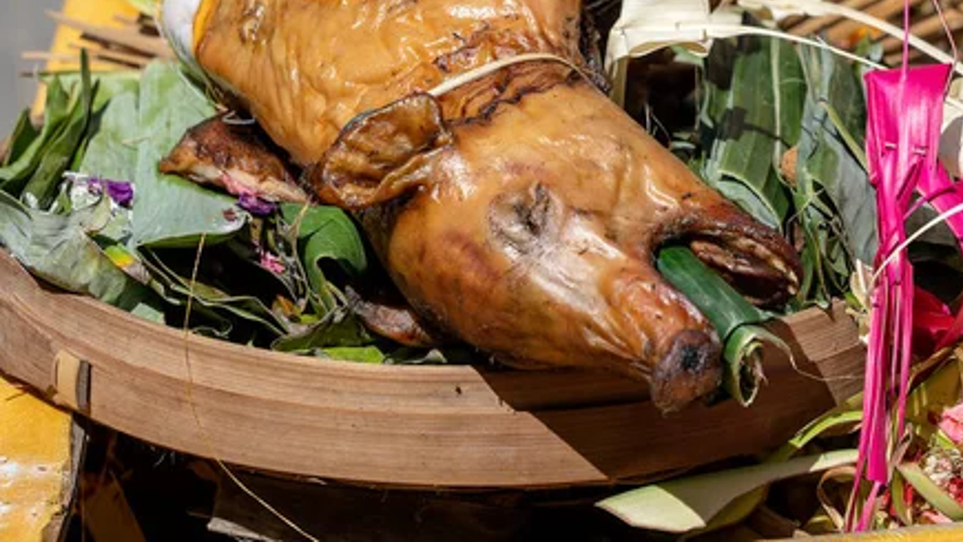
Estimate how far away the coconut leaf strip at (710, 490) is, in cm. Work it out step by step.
Opposite edges: (601, 510), (856, 455)
Actual size ≈ 11.9 cm
Apparent size = √((856 − 601)² + (510 − 455)²) = 261 px
Focal length ≈ 3040 px
Distance = focal length × actual size / apparent size = 3040 × 11.9 / 261 = 138.6 cm
